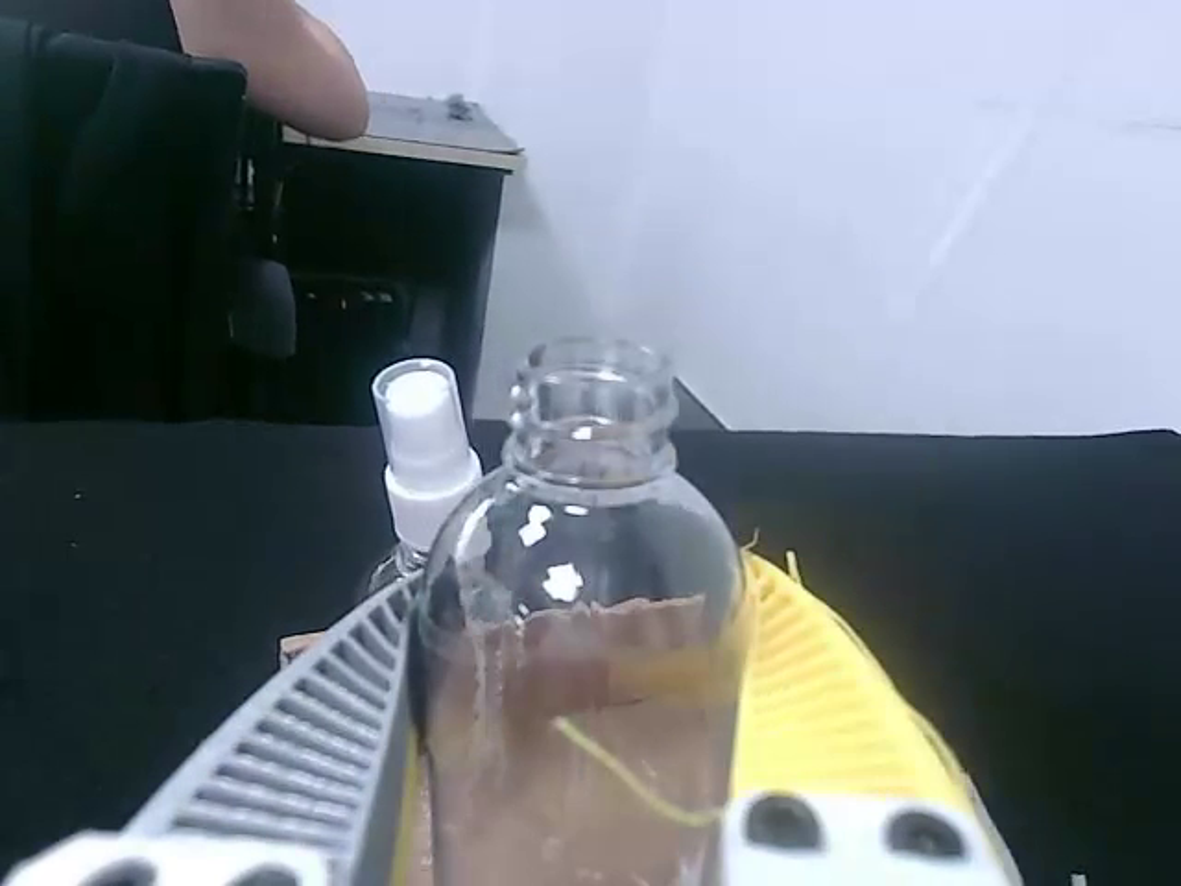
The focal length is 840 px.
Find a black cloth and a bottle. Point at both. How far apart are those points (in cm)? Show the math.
Black cloth: at (1006, 571), depth ≈ 47.0 cm
Bottle: at (580, 635), depth ≈ 9.5 cm
Difference across the image ≈ 24.9 cm
Depth difference = 47.0 - 9.5 = 37.5 cm
Distance = √(difference across the image² + depth difference²) = √(24.9² + 37.5²) = 45.0 cm
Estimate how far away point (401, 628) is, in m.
0.105
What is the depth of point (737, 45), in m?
1.268
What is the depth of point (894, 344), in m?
0.949
